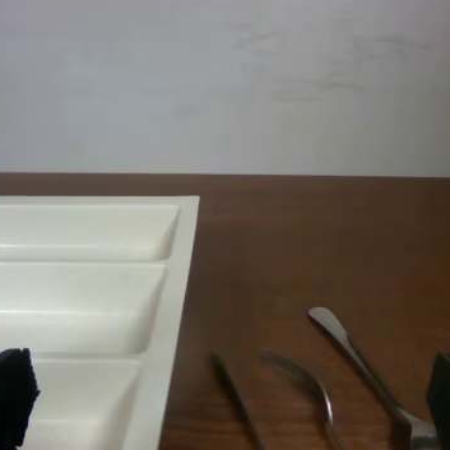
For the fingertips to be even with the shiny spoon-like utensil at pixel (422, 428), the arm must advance 0.111 m.
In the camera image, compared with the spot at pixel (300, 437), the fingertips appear higher.
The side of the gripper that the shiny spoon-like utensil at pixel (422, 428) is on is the right.
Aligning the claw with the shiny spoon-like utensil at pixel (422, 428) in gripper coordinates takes 0.123 m to the right and 0.158 m down.
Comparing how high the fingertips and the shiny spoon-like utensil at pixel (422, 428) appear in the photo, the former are higher.
